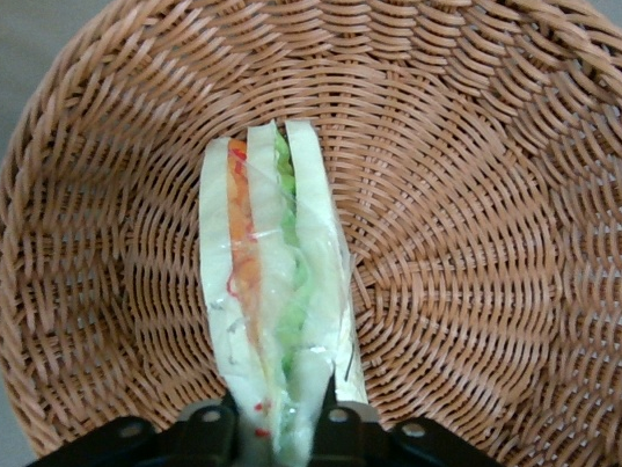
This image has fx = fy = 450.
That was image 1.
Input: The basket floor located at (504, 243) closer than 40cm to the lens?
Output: yes
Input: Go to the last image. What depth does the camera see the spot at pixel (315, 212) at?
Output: The camera's distance to the spot at pixel (315, 212) comes out to 15.6cm.
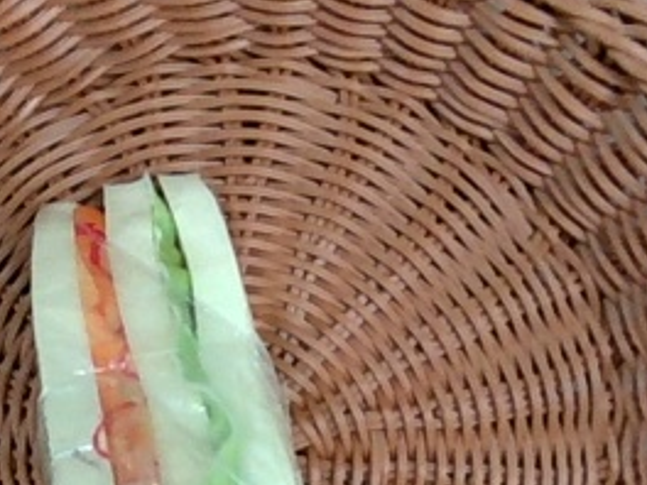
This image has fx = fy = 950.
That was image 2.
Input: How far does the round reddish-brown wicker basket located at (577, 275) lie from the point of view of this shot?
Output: The round reddish-brown wicker basket located at (577, 275) has a depth from the camera of 27.2cm.
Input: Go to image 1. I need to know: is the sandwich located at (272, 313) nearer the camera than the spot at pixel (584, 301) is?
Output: yes
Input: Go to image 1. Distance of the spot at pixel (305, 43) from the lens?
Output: The range from the camera to the spot at pixel (305, 43) is 20.1cm.
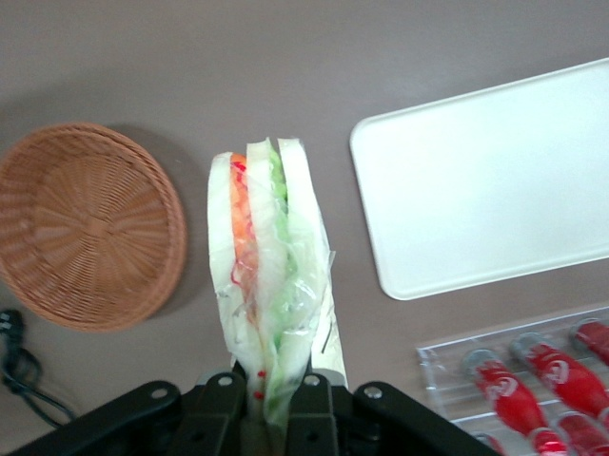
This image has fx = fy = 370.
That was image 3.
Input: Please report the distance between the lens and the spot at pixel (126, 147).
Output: The z-distance from the camera to the spot at pixel (126, 147) is 47.9cm.
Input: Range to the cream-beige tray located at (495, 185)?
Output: The range from the camera to the cream-beige tray located at (495, 185) is 51.3cm.
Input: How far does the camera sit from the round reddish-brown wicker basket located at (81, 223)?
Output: The estimated depth of the round reddish-brown wicker basket located at (81, 223) from the camera is 54.7cm.
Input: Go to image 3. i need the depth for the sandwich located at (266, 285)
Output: From the lens, the sandwich located at (266, 285) is about 12.3cm away.
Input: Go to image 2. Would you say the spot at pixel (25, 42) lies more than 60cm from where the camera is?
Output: no
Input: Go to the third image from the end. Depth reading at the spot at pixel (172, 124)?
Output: The camera depth at the spot at pixel (172, 124) is 21.9cm.
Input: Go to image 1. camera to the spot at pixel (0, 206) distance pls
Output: The camera is separated from the spot at pixel (0, 206) by 19.0cm.
